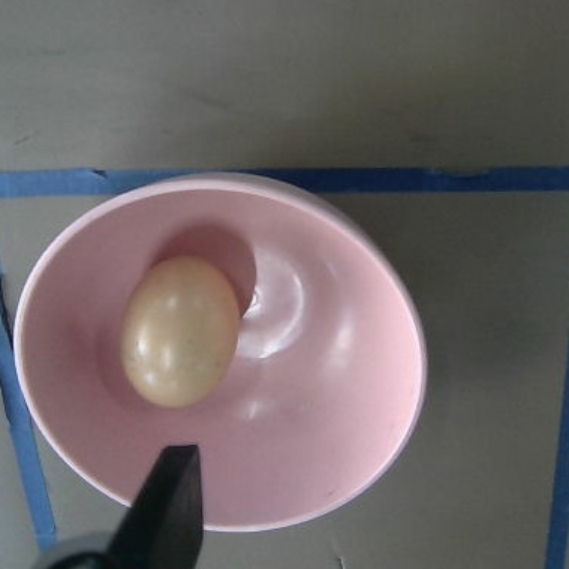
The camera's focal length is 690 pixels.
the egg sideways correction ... 7.4 centimeters to the left
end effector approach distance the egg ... 8.9 centimeters
